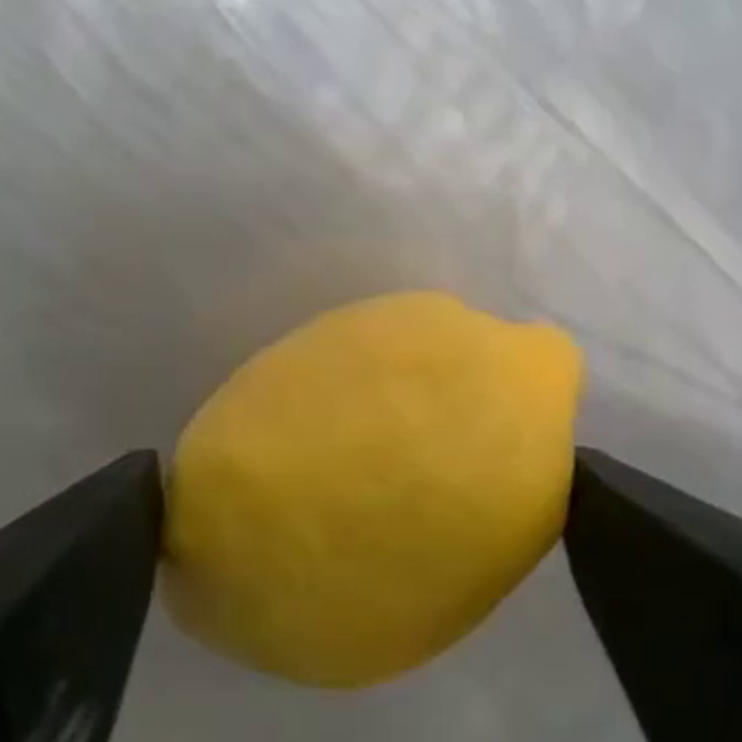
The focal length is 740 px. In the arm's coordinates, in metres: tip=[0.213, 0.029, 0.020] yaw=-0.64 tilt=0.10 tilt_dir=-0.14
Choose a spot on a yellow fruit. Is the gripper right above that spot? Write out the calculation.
Yellow fruit: pixel (369, 480)
Spot straight below the gripper: (360, 484)
Error right in the image ≈ -0.001 m
Error up in the image ≈ 0.008 m
Image right, in the arm's axes = (cos(yaw), sin(yaw)) = (cos(-0.64), sin(-0.64)) = (0.802, -0.597)
Image up, in the arm's axes = (-sin(yaw), cos(yaw)) = (0.597, 0.802)
Move = error right × image right + error up × image up = -0.001 × (0.802, -0.597) + 0.008 × (0.597, 0.802) = (0.004, 0.007) m
Target = tip + move = (0.213, 0.029) + (0.004, 0.007) = (0.217, 0.036) m
Length of the move = √(0.004² + 0.007²) = 0.008 m
Lined up (within 0.02 m)? 0.008 < 0.02, so yes
